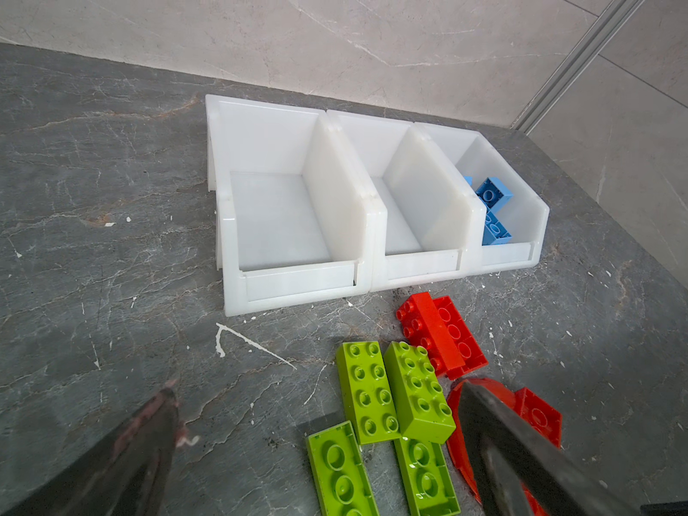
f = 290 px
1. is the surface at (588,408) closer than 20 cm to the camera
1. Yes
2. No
2
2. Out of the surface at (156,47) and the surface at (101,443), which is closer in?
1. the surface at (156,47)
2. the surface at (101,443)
2
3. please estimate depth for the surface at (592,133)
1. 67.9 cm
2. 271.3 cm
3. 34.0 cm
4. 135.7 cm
1
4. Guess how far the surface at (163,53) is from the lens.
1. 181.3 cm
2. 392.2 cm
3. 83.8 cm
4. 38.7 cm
4
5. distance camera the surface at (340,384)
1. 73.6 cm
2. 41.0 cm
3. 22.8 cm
3
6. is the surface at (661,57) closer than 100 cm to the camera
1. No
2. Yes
2
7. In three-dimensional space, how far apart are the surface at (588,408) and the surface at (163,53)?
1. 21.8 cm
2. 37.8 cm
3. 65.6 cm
3
